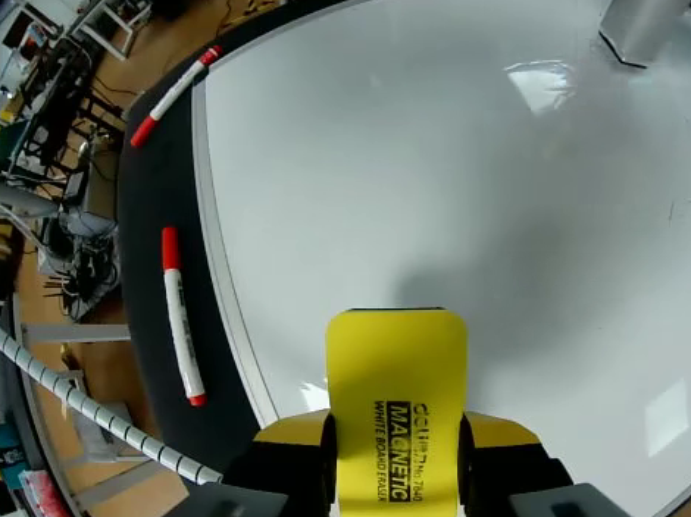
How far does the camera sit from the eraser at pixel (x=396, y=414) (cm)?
Approximately 8.8 centimeters

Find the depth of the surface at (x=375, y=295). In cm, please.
Approximately 18.4 centimeters

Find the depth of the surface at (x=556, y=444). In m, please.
Approximately 0.136 meters

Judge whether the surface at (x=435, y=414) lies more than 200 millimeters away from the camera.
No

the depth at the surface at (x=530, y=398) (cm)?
Approximately 14.8 centimeters

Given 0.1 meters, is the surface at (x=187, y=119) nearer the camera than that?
No

